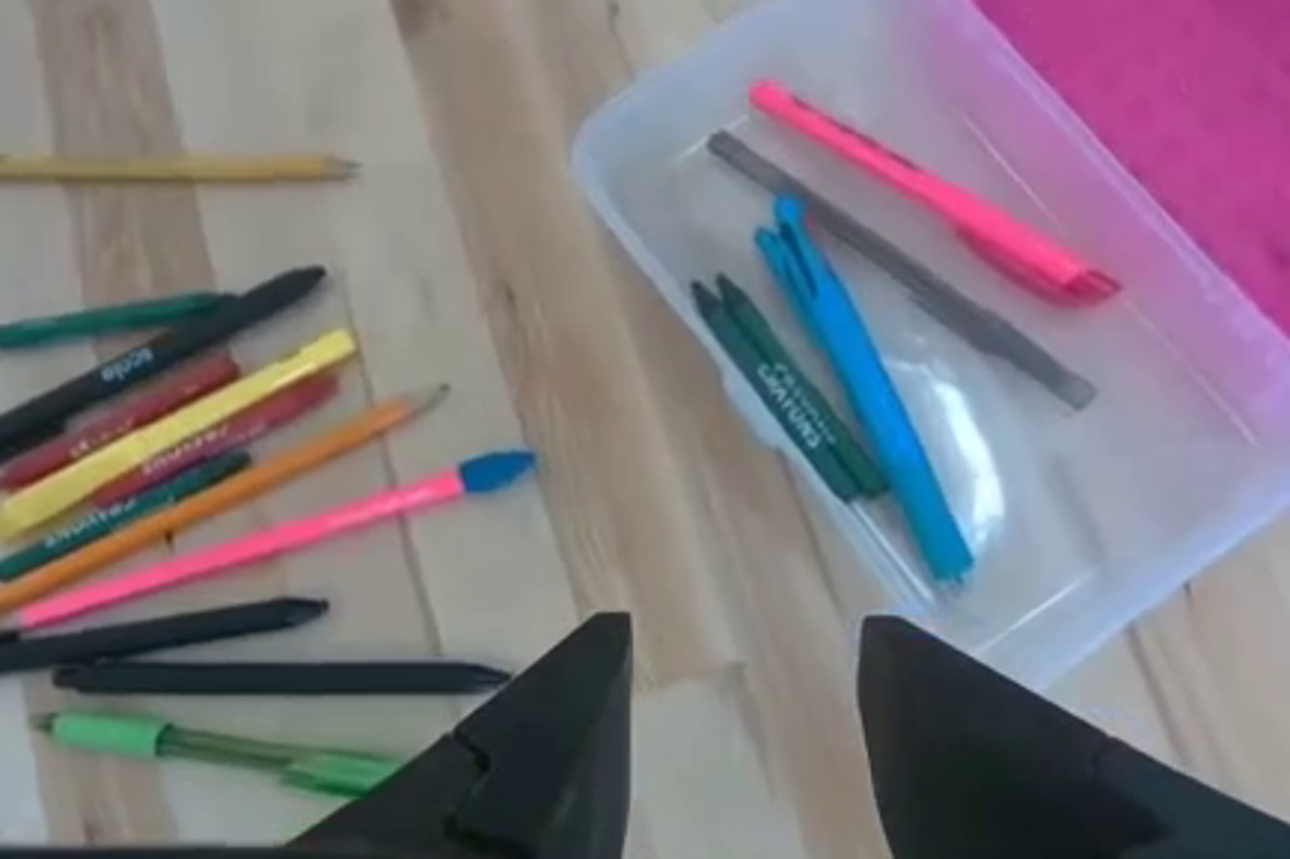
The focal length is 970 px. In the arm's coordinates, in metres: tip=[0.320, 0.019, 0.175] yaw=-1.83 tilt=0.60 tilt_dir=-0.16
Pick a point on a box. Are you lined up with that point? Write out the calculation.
Box: at (1071, 480)
Spot straight below the gripper: (733, 695)
Error right in the picture ≈ 0.106 m
Error up in the picture ≈ 0.065 m
Picture right, in the arm's axes = (cos(yaw), sin(yaw)) = (cos(-1.83), sin(-1.83)) = (-0.256, -0.967)
Picture up, in the arm's axes = (-sin(yaw), cos(yaw)) = (0.967, -0.256)
Move = error right · picture right + error up · picture up = 0.106 · (-0.256, -0.967) + 0.065 · (0.967, -0.256) = (0.036, -0.119) m
Goal = tip + move = (0.320, 0.019) + (0.036, -0.119) = (0.356, -0.100) m
Distance to move = √(0.036² + (-0.119)²) = 0.124 m
Lined up (within 0.02 m)? 0.124 ≥ 0.02, so no
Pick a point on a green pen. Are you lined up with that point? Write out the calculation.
Green pen: at (328, 768)
Spot straight below the gripper: (733, 695)
Error right in the picture ≈ -0.122 m
Error up in the picture ≈ -0.023 m
Picture right, in the arm's axes = (cos(yaw), sin(yaw)) = (cos(-1.83), sin(-1.83)) = (-0.256, -0.967)
Picture up, in the arm's axes = (-sin(yaw), cos(yaw)) = (0.967, -0.256)
Move = error right · picture right + error up · picture up = -0.122 · (-0.256, -0.967) + (-0.023) · (0.967, -0.256) = (0.009, 0.124) m
Goal = tip + move = (0.320, 0.019) + (0.009, 0.124) = (0.329, 0.143) m
Distance to move = √(0.009² + 0.124²) = 0.124 m
Lined up (within 0.02 m)? 0.124 ≥ 0.02, so no
